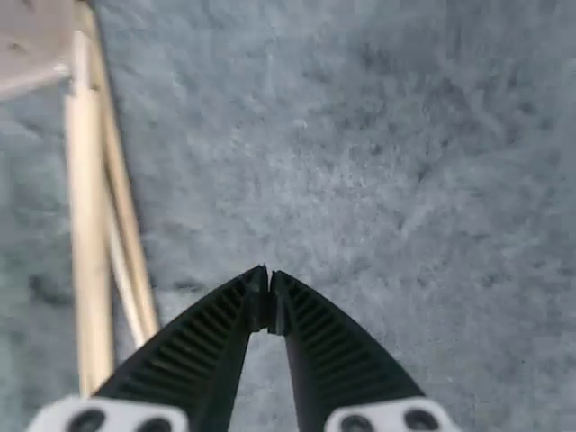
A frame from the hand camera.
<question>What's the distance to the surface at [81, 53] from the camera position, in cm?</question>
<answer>18.6 cm.</answer>
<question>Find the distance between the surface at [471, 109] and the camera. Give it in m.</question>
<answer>0.180 m.</answer>
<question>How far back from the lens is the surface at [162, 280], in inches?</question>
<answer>8.3 in.</answer>
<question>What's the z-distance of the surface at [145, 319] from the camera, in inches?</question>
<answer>8.3 in.</answer>
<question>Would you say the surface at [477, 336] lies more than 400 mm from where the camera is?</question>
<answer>No.</answer>
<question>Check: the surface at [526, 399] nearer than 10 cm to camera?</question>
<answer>No.</answer>
